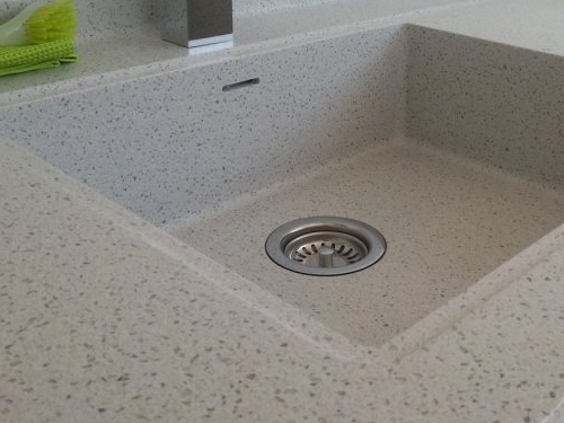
**The sink drain: how long, in millimetres? Format: JSON**
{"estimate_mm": 107}

